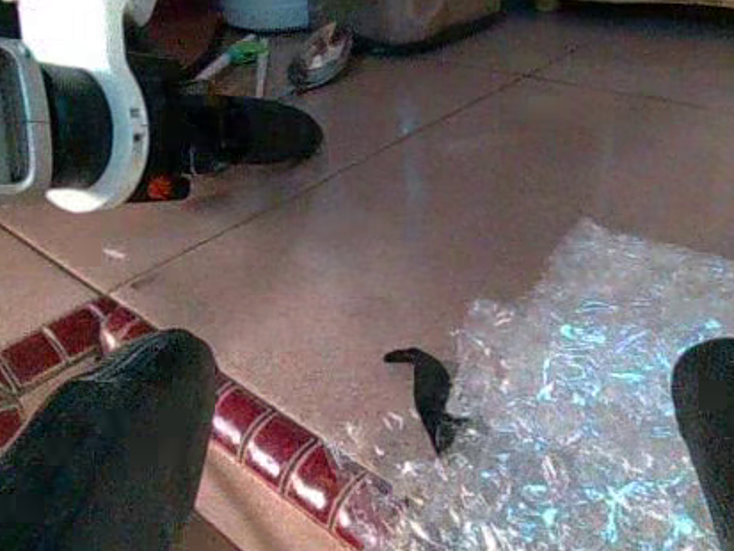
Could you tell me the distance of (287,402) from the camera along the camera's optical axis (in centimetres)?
21.8

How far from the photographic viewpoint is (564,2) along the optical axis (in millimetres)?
538

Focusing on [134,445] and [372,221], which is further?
[372,221]

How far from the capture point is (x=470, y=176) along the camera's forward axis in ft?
1.09

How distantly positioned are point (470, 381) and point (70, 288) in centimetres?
19.2

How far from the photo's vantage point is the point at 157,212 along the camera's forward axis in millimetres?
343

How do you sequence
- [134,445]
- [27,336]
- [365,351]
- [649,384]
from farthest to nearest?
[27,336] > [365,351] > [649,384] > [134,445]

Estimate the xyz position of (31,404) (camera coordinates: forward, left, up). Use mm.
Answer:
(258, 121, -47)

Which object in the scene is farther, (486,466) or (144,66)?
(144,66)

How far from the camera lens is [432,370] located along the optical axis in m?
0.22

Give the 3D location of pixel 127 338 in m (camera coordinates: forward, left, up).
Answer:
(0.260, 0.087, -0.023)

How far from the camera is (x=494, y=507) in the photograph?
5.93 inches

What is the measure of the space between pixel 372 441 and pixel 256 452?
1.43 inches

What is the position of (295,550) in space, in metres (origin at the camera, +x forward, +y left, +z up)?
(0.211, 0.021, -0.083)

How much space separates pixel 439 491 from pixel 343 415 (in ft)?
0.18

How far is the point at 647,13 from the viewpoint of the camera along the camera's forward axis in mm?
501

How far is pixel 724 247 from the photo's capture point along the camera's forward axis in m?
0.26

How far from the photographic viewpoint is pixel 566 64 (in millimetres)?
440

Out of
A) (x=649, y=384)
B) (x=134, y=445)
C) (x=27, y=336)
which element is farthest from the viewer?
(x=27, y=336)

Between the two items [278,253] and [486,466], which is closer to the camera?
[486,466]

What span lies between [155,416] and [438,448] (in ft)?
0.38

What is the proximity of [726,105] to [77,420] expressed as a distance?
1.232ft
